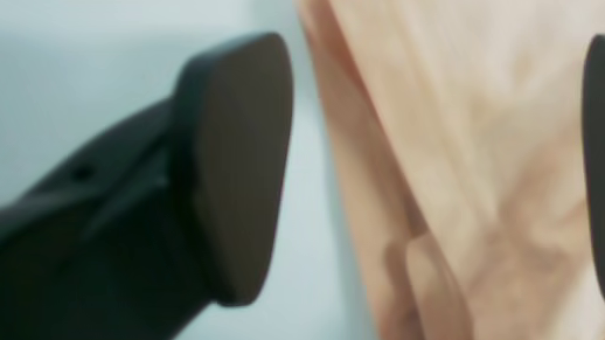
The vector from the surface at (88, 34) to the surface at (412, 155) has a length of 111 mm.
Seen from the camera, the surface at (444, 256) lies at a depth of 198 mm.
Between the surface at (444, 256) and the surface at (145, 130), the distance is 128 mm.
